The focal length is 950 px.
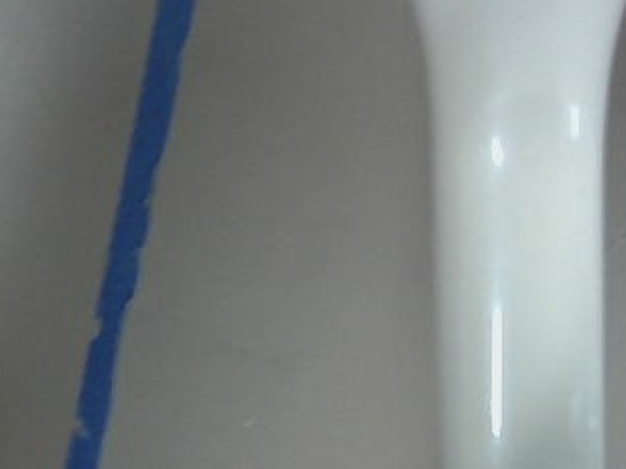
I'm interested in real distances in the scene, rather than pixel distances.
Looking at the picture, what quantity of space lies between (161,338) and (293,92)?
8.5 centimetres

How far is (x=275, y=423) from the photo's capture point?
1.005 ft

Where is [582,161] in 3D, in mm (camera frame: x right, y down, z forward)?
(37, -10, 129)

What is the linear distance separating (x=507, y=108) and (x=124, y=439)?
0.698ft

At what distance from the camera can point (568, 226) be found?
128mm

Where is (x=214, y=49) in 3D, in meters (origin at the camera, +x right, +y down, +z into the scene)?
(-0.027, -0.052, 0.279)

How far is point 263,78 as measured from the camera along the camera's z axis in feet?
0.923

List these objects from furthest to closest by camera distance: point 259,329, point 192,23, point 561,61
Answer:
1. point 259,329
2. point 192,23
3. point 561,61

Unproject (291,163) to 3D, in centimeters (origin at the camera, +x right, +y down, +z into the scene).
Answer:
(-0.6, -2.1, 28.7)

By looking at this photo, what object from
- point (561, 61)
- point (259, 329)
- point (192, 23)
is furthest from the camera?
point (259, 329)

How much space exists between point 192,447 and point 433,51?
0.205m

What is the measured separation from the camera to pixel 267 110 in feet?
0.930

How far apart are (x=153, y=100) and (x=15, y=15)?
0.041m

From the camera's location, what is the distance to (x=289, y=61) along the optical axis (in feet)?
0.921

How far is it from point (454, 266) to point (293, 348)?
0.569ft

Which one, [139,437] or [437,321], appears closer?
[437,321]

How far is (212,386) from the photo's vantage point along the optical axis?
30.2 centimetres

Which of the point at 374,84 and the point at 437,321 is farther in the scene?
the point at 374,84

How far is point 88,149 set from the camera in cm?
28.4

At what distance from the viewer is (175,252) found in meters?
0.292

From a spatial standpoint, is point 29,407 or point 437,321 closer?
point 437,321

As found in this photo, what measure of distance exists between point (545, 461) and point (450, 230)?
0.035 m

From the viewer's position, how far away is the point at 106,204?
0.288 meters
